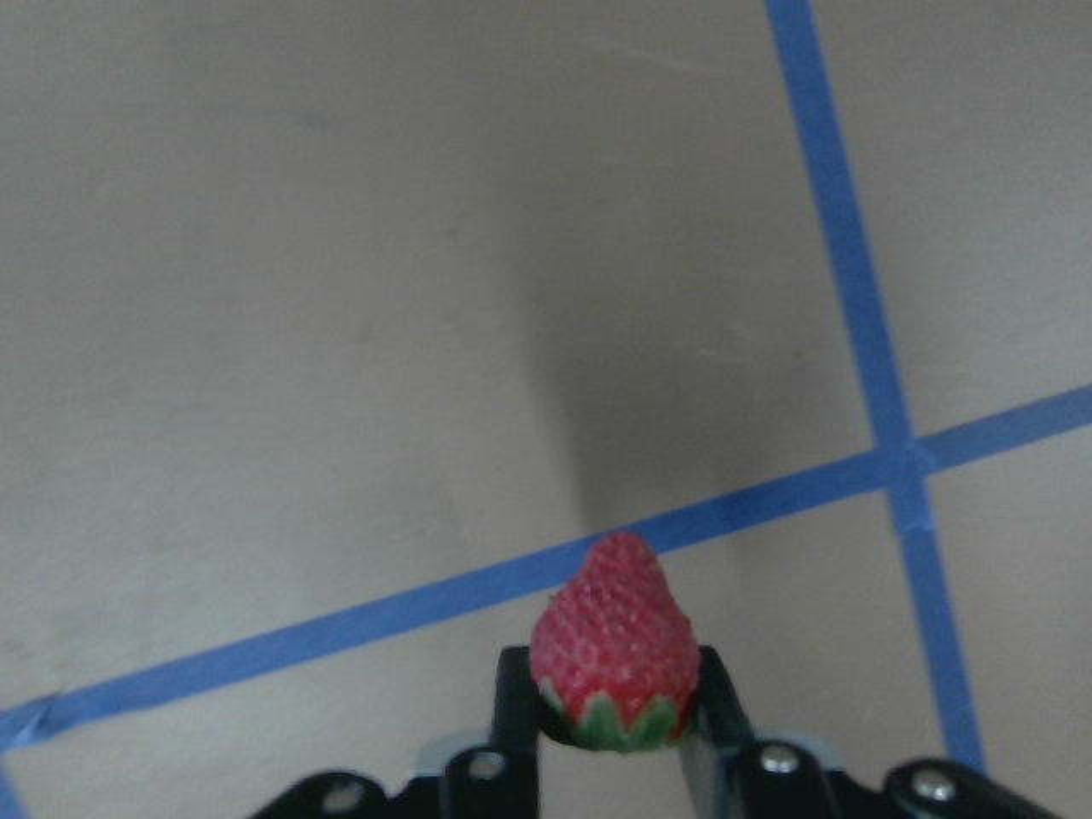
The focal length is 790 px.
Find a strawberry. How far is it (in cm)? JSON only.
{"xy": [616, 657], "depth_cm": 12.4}
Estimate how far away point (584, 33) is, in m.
0.170
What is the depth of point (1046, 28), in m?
0.177
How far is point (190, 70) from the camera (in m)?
0.166
